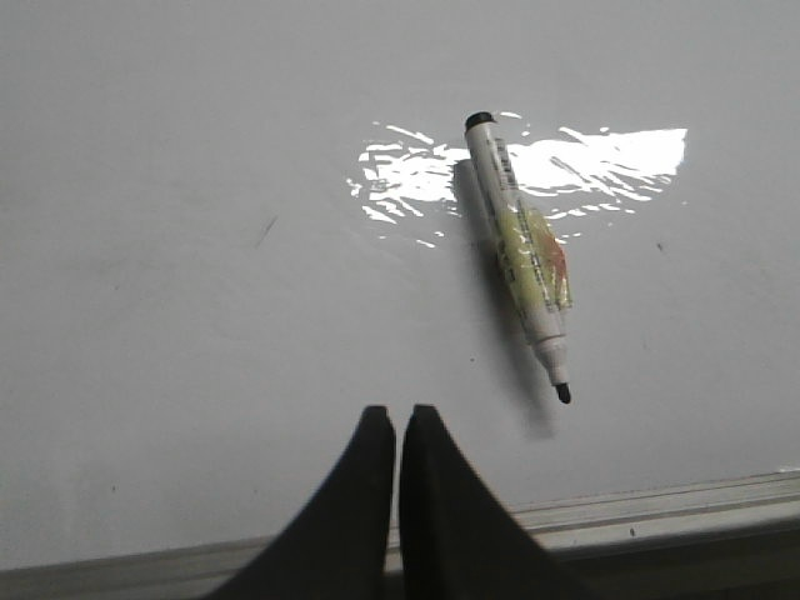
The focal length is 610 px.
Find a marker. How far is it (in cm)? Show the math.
Pixel: (529, 250)
Endpoints: (478, 112), (566, 353)
Size in pixels = sqrt((566 - 478)**2 + (353 - 112)**2) = 257 px
Actual size ~ 11.0 cm
Distance = focal length * actual size / size in pixels = 610 * 11.0 / 257 = 26.1 cm
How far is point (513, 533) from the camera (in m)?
0.074
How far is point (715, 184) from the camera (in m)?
0.294
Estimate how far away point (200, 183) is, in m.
0.281
